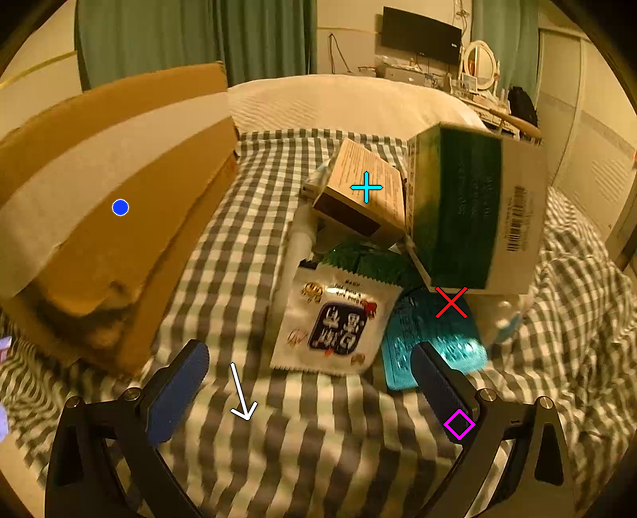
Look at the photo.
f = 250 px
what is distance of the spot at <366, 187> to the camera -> around 18.2 cm
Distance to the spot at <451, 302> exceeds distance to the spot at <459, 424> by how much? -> around 8.0 cm
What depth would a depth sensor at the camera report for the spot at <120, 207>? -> around 9.7 cm
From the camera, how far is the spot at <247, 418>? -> around 10.0 cm
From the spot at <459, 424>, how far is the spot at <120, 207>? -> around 17.3 cm
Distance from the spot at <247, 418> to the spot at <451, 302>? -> around 13.5 cm
